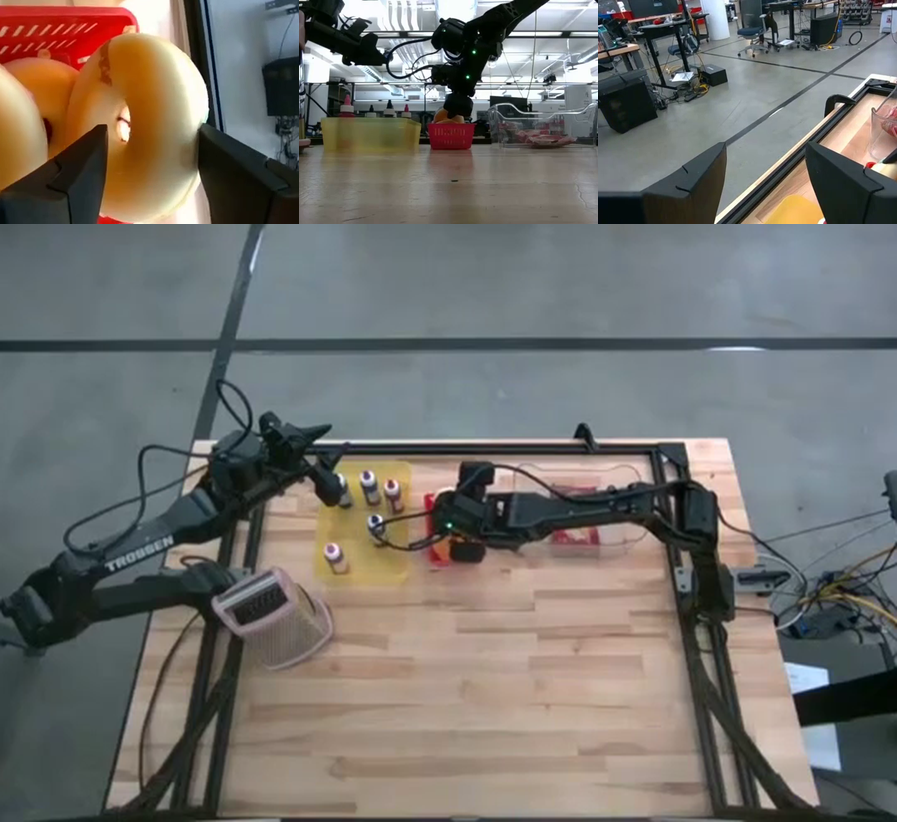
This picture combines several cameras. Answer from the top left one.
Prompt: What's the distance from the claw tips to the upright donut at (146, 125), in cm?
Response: Measured from the fingertips, the upright donut at (146, 125) is 1.2 centimetres away.

